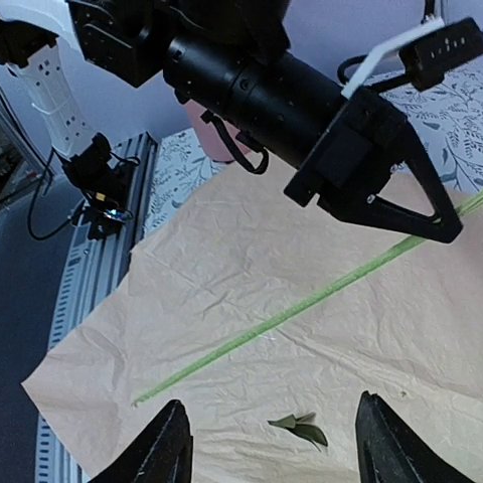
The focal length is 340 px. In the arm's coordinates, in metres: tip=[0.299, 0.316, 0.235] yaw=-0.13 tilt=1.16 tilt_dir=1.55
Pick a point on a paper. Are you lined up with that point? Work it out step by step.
Paper: at (465, 331)
Spot straight below the gripper: (339, 455)
Gap right in the picture ≈ 0.139 m
Gap up in the picture ≈ 0.098 m
Picture right, in the arm's axes = (cos(yaw), sin(yaw)) = (cos(-0.13), sin(-0.13)) = (0.992, -0.130)
Picture up, in the arm's axes = (-sin(yaw), cos(yaw)) = (0.130, 0.992)
Move = gap right · picture right + gap up · picture up = 0.139 · (0.992, -0.130) + 0.098 · (0.130, 0.992) = (0.151, 0.079) m
Target = tip + move = (0.299, 0.316) + (0.151, 0.079) = (0.450, 0.395) m
Distance to move = √(0.151² + 0.079²) = 0.170 m
Lined up (within 0.02 m)? 0.170 ≥ 0.02, so no
